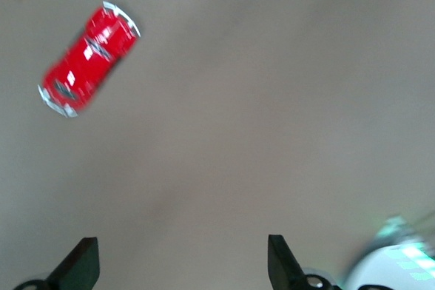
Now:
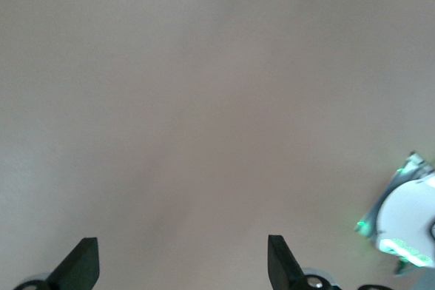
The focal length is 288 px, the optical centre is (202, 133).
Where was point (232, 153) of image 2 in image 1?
[188, 215]
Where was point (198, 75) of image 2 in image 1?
[155, 125]
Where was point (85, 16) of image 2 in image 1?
[9, 41]
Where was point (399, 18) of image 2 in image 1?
[393, 78]
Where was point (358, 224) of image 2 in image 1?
hidden
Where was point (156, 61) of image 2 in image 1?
[103, 104]
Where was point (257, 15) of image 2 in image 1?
[236, 60]
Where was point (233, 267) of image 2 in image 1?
out of view
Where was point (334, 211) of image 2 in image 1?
hidden
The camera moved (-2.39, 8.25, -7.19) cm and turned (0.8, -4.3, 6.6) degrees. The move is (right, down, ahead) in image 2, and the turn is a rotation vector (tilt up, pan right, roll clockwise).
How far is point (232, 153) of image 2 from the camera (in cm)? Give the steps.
Same point in image 1: (188, 215)
Lens distortion: small
With the camera's turn undone = (188, 215) rotated by (-0.8, 4.3, -6.6) degrees = (219, 219)
Disparity in y = 219 - 153 = 66 px
Pixels from centre = 219 - 133 = 86 px
Depth = (focal length × move down - pixels from centre × move ahead) / disparity = (288 × 8.25 - 86 × (-7.19)) / 66 = (2376 - (-618.34)) / 66 = 2994.34 / 66 = 45.4 cm
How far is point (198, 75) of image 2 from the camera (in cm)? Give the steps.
Same point in image 1: (155, 125)
Lens distortion: small
With the camera's turn undone = (155, 125) rotated by (-0.8, 4.3, -6.6) degrees = (177, 133)
Disparity in y = 133 - 75 = 58 px
Pixels from centre = 133 - 133 = 0 px
Depth = (focal length × move down - pixels from centre × move ahead) / disparity = (288 × 8.25 - 0 × (-7.19)) / 58 = (2376 - 0) / 58 = 2376 / 58 = 41.0 cm
